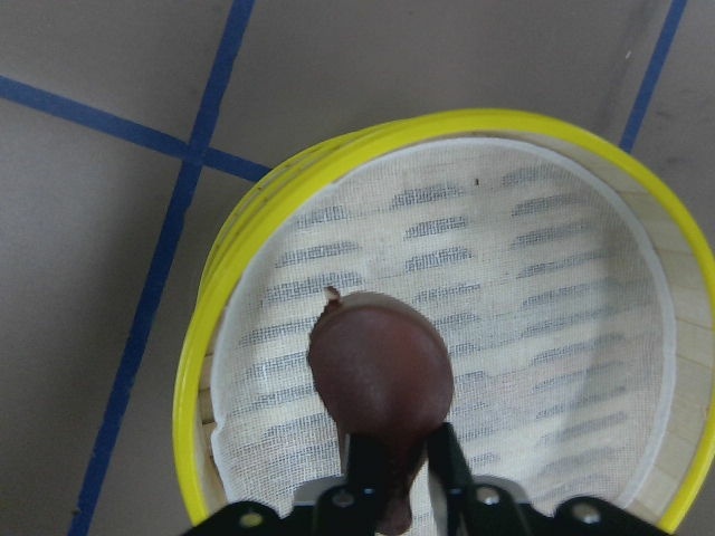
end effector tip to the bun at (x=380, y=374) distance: 3.6 centimetres
